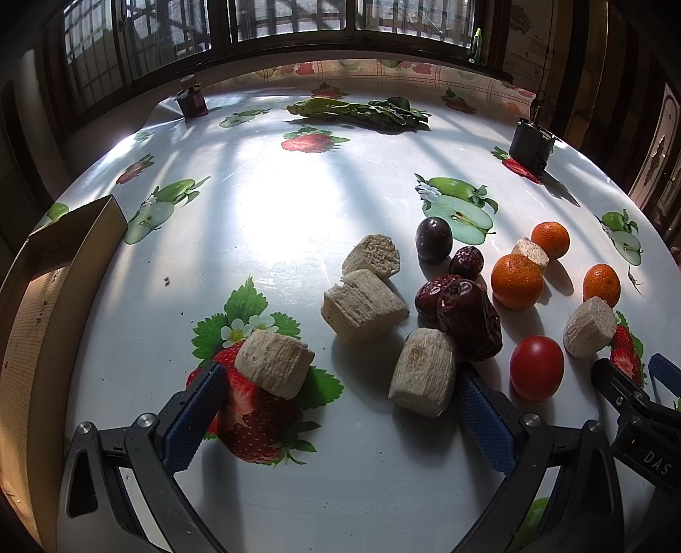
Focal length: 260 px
Between the surface at (144,306) and the surface at (459,150), the lens is nearest to the surface at (144,306).
The z-distance from the camera to the surface at (437,183) is 20.6 centimetres.
The picture puts the surface at (454,104) at a depth of 39.7 centimetres.
The surface at (303,78) lies at roughly 41.9 centimetres from the camera.
The distance between the lens and the surface at (347,323) is 10.3 centimetres.
From the lens, the surface at (390,365) is about 11.4 centimetres away.
The real-world distance between the surface at (390,365) and the surface at (303,78) is approximately 57.5 centimetres.
